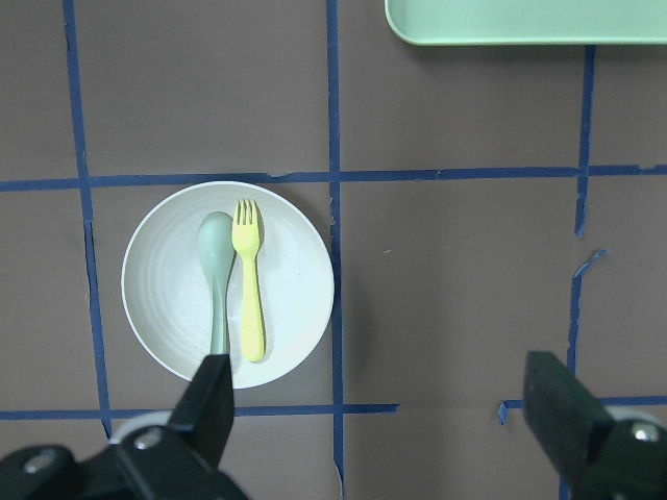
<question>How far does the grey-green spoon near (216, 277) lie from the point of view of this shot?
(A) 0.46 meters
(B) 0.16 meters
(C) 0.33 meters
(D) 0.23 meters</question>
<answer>(A)</answer>
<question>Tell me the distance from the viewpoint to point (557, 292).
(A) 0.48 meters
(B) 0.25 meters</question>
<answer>(A)</answer>
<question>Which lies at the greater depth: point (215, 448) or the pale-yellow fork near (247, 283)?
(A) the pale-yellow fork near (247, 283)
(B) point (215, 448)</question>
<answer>(A)</answer>
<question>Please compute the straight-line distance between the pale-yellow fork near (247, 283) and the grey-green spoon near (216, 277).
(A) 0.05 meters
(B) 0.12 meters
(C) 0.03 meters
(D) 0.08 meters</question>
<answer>(C)</answer>
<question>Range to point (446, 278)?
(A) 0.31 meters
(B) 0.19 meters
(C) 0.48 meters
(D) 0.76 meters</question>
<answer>(C)</answer>
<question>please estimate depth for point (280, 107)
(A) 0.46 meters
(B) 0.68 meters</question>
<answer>(A)</answer>
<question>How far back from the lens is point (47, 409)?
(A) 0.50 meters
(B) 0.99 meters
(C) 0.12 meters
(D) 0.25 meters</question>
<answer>(A)</answer>
